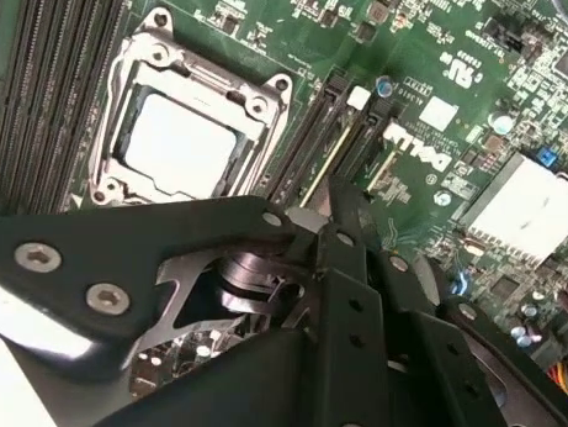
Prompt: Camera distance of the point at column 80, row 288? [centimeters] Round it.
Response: Looks like 7cm.

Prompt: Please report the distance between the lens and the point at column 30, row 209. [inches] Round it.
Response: The point at column 30, row 209 sits about 10in away.

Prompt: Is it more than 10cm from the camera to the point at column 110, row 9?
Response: Yes.

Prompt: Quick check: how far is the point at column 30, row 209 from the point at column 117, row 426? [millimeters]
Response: It comes to 225mm.

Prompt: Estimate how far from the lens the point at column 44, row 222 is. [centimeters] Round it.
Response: Close to 8cm.

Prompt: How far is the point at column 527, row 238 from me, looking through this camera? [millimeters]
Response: Estimated at 228mm.

